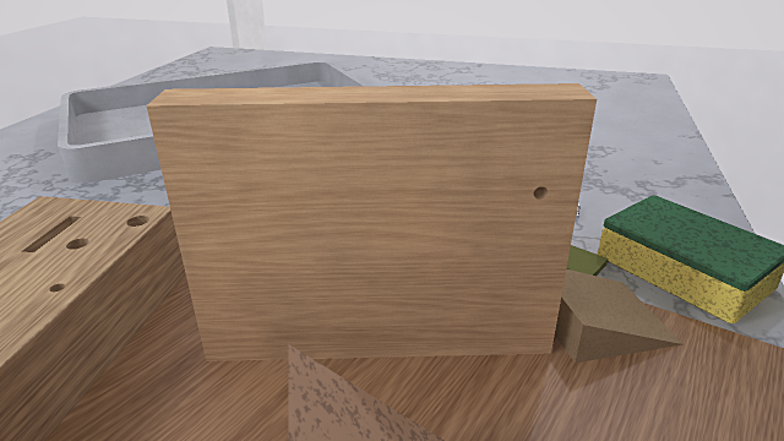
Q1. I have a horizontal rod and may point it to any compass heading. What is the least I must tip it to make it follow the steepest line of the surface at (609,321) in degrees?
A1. 22 degrees

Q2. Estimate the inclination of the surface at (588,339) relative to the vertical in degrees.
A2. 0 degrees

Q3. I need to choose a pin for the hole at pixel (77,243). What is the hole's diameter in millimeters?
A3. 11 mm

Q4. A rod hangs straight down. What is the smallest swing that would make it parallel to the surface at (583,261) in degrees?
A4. 90 degrees

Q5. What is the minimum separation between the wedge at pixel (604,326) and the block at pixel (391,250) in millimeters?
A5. 4 mm

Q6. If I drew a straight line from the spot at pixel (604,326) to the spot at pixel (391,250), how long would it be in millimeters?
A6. 116 mm

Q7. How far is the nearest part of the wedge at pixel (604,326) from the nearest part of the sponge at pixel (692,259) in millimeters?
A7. 12 mm

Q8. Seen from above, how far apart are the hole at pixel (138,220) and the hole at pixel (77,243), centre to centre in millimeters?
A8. 33 mm

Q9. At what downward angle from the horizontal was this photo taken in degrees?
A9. 30 degrees

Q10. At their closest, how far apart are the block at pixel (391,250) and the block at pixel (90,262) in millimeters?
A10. 43 mm

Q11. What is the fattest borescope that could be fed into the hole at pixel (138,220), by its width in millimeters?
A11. 12 mm

